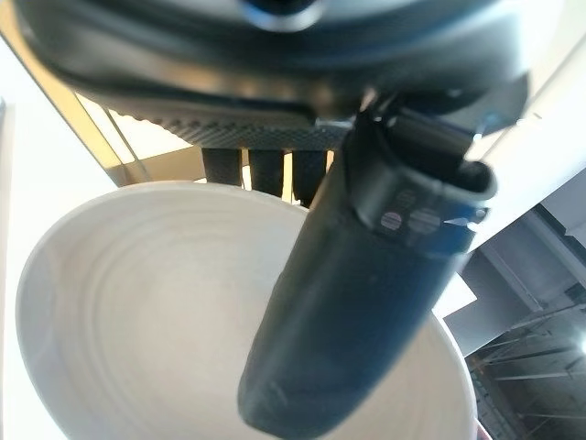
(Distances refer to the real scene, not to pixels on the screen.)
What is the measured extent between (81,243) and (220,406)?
0.375 feet

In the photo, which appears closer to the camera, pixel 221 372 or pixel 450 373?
pixel 450 373

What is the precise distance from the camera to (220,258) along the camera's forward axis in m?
0.128

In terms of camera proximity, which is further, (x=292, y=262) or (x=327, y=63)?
(x=292, y=262)

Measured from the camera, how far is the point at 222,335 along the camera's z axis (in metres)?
0.148

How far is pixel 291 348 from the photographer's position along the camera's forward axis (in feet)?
0.237

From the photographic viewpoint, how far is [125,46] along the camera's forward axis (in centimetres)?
4.2

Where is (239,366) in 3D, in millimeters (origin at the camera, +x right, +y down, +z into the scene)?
(-36, 72, 154)

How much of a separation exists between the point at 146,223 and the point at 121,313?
0.061 meters

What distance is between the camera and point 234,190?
0.092 metres

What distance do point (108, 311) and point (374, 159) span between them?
14.9 cm

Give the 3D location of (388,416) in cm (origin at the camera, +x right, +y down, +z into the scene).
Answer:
(4.0, 8.6, 13.3)

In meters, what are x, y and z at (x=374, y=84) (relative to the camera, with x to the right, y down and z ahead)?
(0.012, -0.025, 0.047)

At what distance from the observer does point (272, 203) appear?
0.304 feet

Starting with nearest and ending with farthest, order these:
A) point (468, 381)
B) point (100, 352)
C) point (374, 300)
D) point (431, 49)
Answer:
1. point (431, 49)
2. point (374, 300)
3. point (468, 381)
4. point (100, 352)

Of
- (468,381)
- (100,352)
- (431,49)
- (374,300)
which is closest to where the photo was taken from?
(431,49)

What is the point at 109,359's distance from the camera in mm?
149

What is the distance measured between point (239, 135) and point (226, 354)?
0.122 m

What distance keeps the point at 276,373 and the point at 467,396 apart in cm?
7.9

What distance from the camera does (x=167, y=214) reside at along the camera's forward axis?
0.354ft

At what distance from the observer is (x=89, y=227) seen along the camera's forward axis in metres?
0.110

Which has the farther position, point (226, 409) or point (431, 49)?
point (226, 409)

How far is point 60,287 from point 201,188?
86 mm
